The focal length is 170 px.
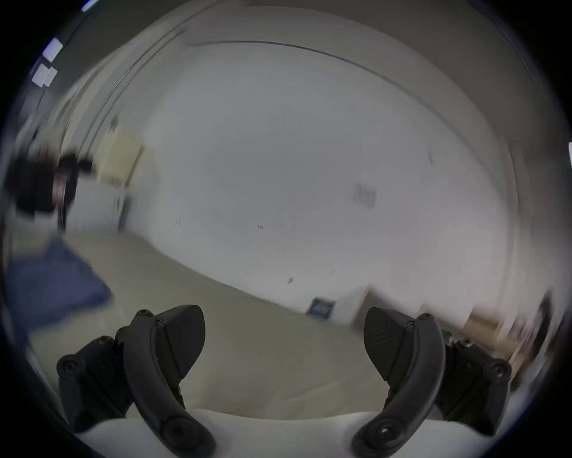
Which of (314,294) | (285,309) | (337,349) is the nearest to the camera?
(337,349)

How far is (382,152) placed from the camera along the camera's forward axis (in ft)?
4.202

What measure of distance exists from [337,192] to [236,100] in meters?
1.227

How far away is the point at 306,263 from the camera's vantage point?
1197 millimetres

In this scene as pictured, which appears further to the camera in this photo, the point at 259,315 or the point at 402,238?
the point at 402,238

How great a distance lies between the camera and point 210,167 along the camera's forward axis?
117.9 cm

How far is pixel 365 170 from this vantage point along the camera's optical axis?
126.1cm

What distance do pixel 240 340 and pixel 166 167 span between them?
4.633 feet

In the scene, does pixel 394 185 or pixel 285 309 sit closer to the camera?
pixel 285 309

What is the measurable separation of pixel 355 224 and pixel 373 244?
8.96 inches

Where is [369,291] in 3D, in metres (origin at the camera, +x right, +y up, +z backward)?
(0.640, -0.477, -1.149)

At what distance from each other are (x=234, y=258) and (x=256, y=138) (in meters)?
0.935

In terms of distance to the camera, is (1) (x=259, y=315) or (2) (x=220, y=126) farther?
(2) (x=220, y=126)

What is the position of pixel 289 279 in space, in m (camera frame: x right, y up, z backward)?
(0.023, -0.359, -1.180)

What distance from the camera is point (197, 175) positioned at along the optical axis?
3.836 ft

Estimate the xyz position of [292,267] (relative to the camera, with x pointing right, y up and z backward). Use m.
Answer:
(0.044, -0.272, -1.187)

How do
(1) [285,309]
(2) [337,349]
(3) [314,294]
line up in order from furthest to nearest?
(3) [314,294] → (1) [285,309] → (2) [337,349]

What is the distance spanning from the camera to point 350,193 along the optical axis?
1244mm

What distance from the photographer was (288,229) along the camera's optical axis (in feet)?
3.933

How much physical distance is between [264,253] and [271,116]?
1120mm

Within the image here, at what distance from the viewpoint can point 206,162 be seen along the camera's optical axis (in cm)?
117.8

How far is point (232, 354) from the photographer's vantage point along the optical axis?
18.37 inches

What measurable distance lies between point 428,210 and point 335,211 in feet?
3.459
